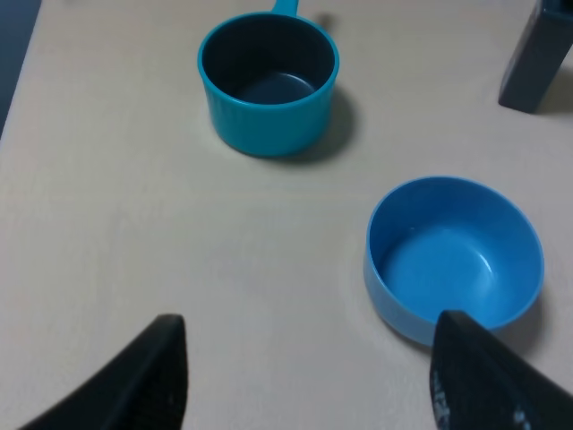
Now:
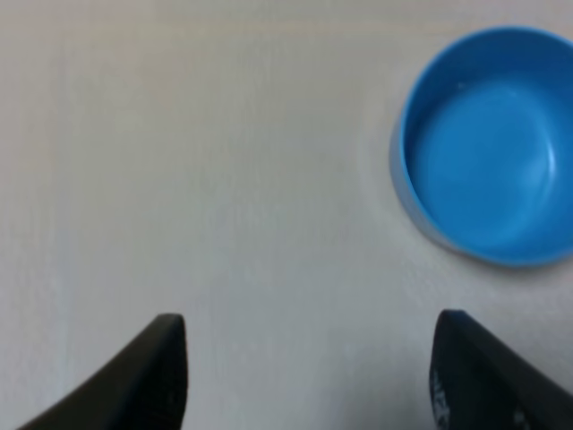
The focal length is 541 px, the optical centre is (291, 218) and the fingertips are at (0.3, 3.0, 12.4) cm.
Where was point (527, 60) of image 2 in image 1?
[456, 203]
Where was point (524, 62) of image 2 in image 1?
[454, 206]
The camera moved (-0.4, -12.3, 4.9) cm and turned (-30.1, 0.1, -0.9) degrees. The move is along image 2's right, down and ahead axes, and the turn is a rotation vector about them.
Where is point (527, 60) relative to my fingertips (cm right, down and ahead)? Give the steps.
Match in image 1: (456, 203)
Lens distortion: small
Without the rotation = (456, 203) rotated by (30.1, -0.1, 0.9) degrees = (486, -112)
Disparity in y = -112 - 60 = -172 px
Pixels from centre = -112 - 218 = -330 px
Depth = (focal length * move down - pixels from centre * move ahead) / disparity = (541 * (-12.3) - (-330) * 4.9) / (-172) = (-6654.3 - (-1617)) / (-172) = -5037.3 / (-172) = 29.3 cm
Right of the camera: about 12.6 cm
Down from the camera: about -8.4 cm
Offset = (right, down, depth) - fingertips = (12.6, -8.4, 29.3) - (0.3, 3.0, 12.4) = (12.3, -11.4, 16.9) cm
Would the fingertips close on that exact spot? no
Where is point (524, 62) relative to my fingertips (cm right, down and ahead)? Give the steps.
Match in image 1: (454, 206)
Lens distortion: small
Without the rotation = (454, 206) rotated by (30.1, -0.1, 0.9) degrees = (483, -108)
Disparity in y = -108 - 62 = -170 px
Pixels from centre = -108 - 218 = -326 px
Depth = (focal length * move down - pixels from centre * move ahead) / disparity = (541 * (-12.3) - (-326) * 4.9) / (-170) = (-6654.3 - (-1597.4)) / (-170) = -5056.9 / (-170) = 29.7 cm
Right of the camera: about 12.6 cm
Down from the camera: about -8.5 cm
Offset = (right, down, depth) - fingertips = (12.6, -8.5, 29.7) - (0.3, 3.0, 12.4) = (12.3, -11.5, 17.3) cm
Would the fingertips close on that exact spot? no
